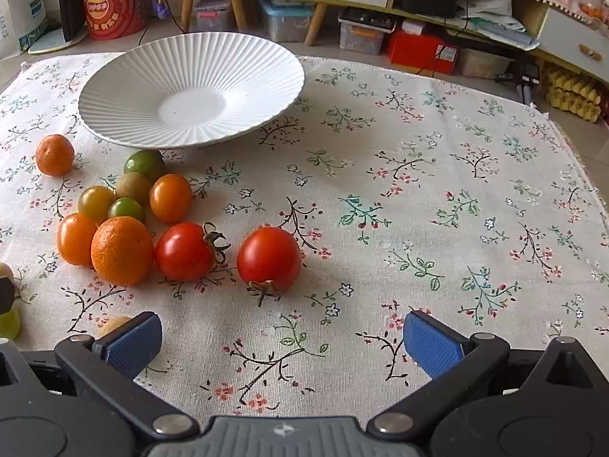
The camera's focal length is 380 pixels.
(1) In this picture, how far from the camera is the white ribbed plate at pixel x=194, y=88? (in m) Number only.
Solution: 0.354
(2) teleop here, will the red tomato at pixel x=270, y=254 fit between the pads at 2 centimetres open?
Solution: nope
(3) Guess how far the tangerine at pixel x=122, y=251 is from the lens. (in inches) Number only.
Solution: 8.0
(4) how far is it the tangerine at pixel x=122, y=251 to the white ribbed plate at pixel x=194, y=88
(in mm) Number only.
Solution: 217
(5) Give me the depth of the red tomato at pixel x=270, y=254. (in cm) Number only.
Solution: 21.3
